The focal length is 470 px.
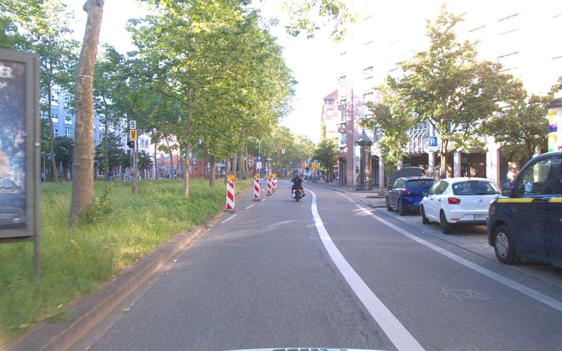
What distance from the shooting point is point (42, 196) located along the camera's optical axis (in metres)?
5.24

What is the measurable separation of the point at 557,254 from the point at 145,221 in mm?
7939

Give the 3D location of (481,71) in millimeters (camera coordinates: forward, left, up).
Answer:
(23013, -9538, 4692)

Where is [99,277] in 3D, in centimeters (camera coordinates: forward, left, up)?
(582, 229, -123)

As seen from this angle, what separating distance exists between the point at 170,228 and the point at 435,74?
48.7 feet

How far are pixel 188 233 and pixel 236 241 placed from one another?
112 centimetres

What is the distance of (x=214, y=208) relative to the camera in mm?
16901

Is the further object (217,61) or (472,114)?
(472,114)

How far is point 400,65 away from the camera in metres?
23.1

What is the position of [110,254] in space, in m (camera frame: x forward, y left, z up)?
(6.76, 2.50, -1.11)

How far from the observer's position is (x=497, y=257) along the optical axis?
9.08 meters

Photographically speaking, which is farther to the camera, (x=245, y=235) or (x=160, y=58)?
(x=160, y=58)

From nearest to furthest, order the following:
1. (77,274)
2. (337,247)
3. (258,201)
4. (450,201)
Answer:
(77,274) < (337,247) < (450,201) < (258,201)

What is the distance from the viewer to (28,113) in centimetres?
507

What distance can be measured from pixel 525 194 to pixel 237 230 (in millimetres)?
7303

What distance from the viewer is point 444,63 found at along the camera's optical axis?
22.5 meters

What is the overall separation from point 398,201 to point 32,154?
51.3ft

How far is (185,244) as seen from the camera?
992 centimetres

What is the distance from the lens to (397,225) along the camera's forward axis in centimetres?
1494

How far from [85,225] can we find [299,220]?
8301 mm

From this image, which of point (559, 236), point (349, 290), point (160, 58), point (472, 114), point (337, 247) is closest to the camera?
point (349, 290)

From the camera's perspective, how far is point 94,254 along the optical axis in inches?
248

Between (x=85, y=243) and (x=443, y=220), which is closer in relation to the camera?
(x=85, y=243)
